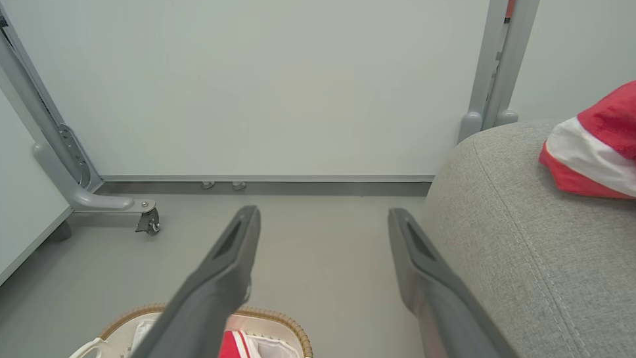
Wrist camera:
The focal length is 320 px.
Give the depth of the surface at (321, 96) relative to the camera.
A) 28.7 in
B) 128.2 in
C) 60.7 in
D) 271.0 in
A
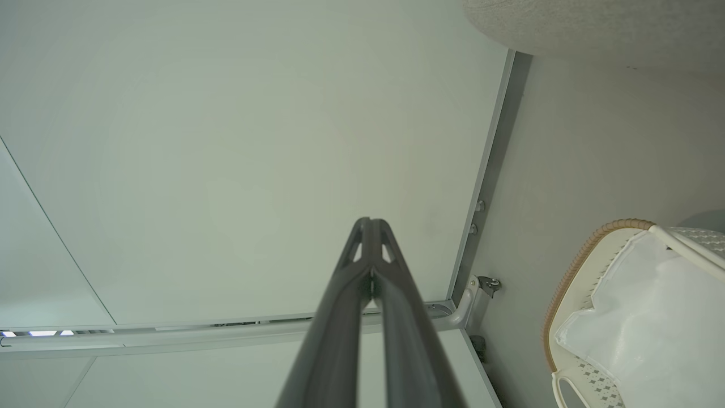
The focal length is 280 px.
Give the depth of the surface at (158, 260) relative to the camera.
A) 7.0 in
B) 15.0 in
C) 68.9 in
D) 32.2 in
D
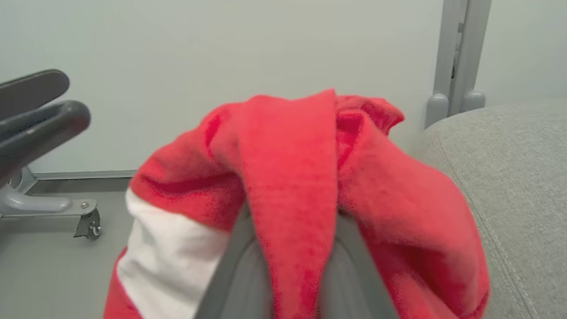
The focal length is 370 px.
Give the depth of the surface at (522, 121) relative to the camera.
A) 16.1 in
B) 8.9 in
A
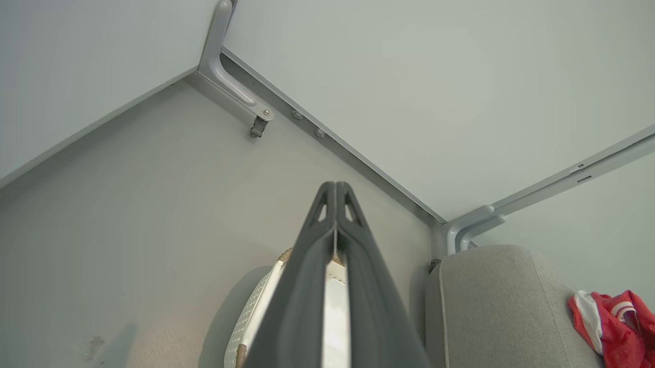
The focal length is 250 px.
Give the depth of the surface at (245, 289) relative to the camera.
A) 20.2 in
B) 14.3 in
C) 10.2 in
A
